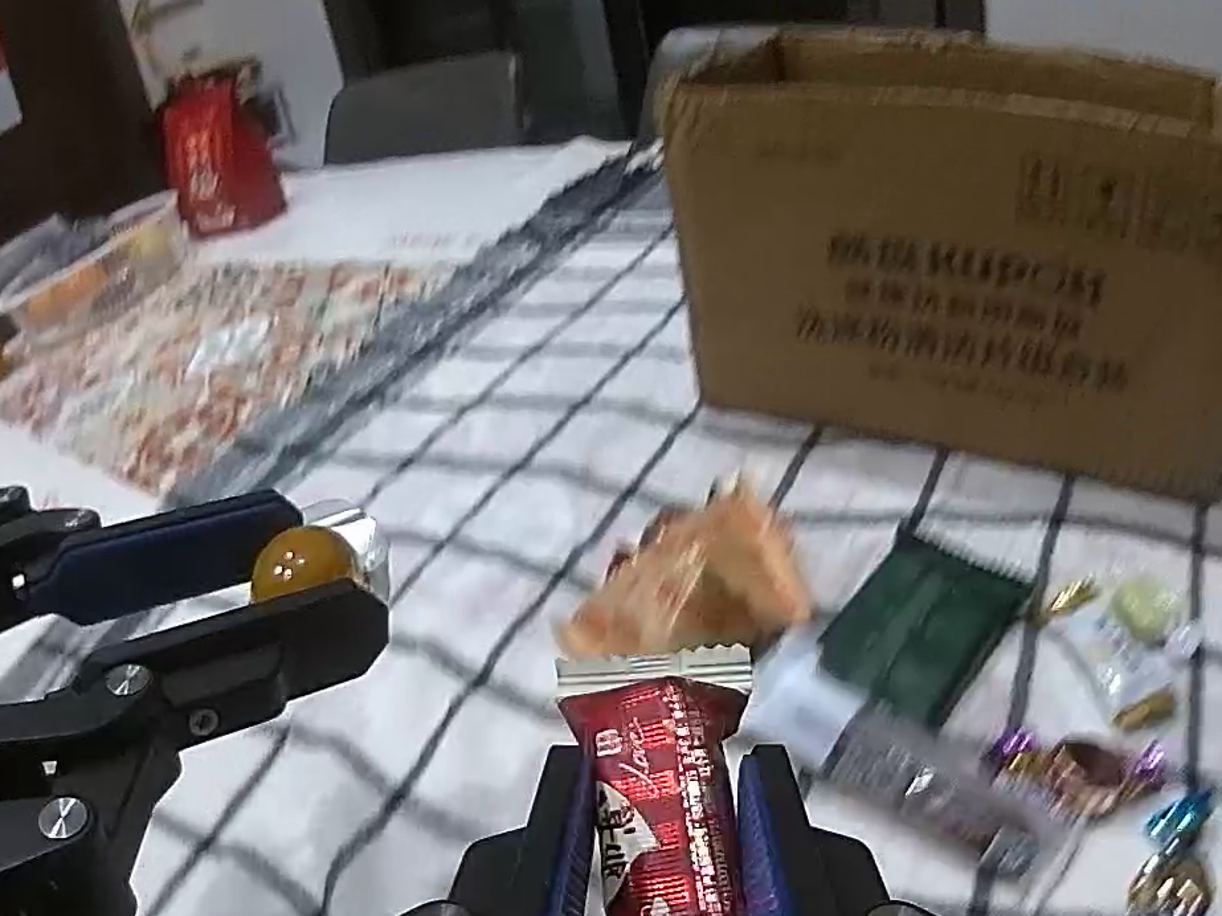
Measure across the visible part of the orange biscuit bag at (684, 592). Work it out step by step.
Actual size ≈ 8.7 cm
Edge pixels: (561, 650), (794, 541)
Apparent size = √((794 − 561)² + (650 − 541)²) = 257 px
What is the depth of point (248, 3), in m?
1.670
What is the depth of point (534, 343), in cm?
45.1
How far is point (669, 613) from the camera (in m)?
0.245
